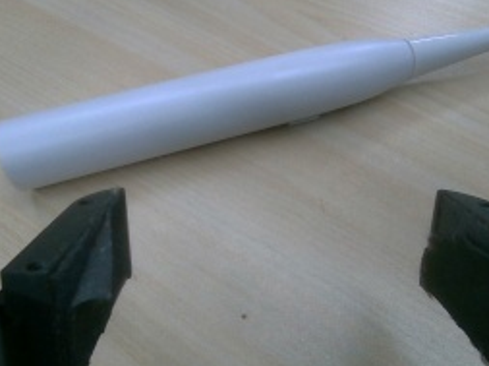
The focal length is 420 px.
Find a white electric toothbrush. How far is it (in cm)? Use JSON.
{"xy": [58, 144], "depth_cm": 14.0}
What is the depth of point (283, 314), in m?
0.13
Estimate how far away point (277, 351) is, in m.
0.12
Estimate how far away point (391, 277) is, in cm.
13.1
